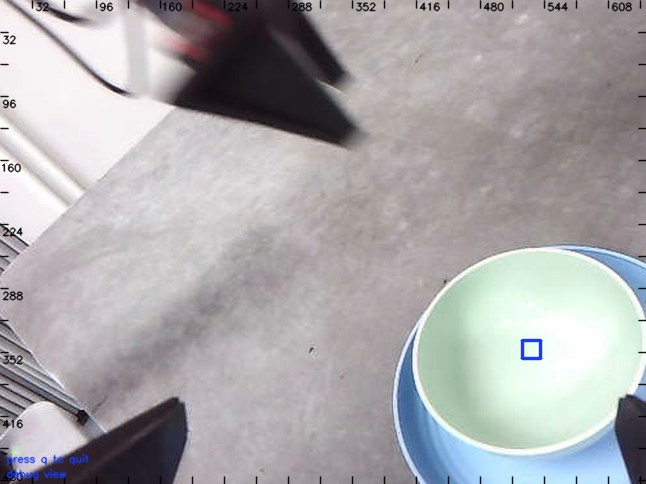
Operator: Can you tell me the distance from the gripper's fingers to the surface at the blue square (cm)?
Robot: About 28.3cm.
